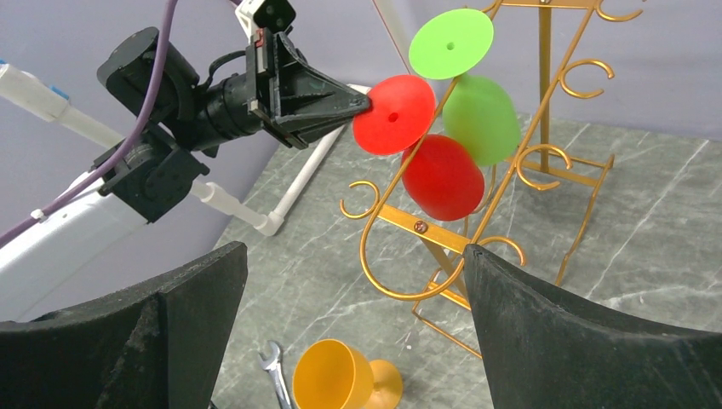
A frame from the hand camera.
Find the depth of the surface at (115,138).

19.5 inches.

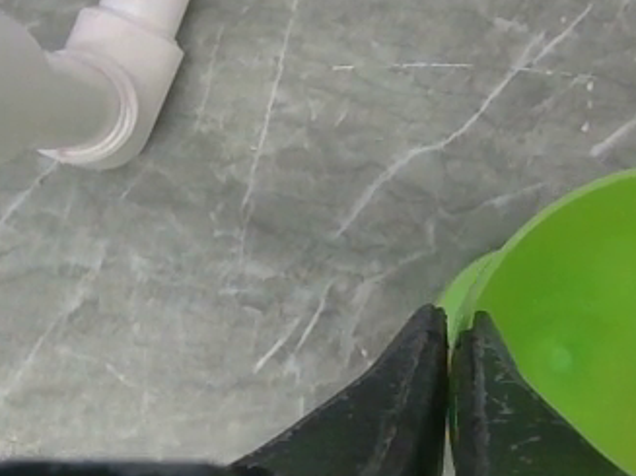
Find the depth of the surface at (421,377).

4.3 inches.

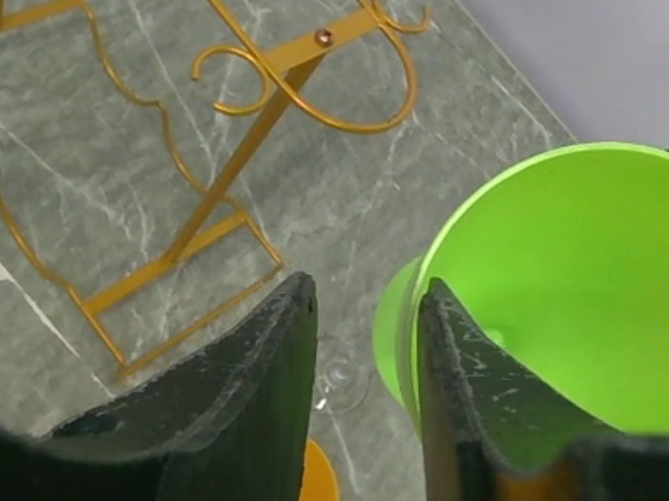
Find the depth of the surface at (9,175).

23.9 inches.

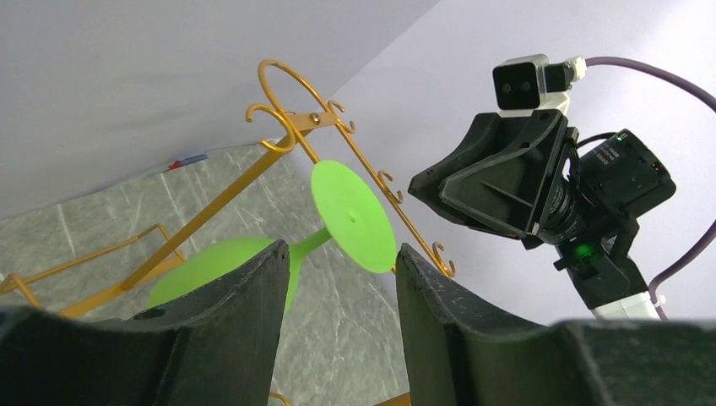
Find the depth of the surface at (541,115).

11.1 inches.

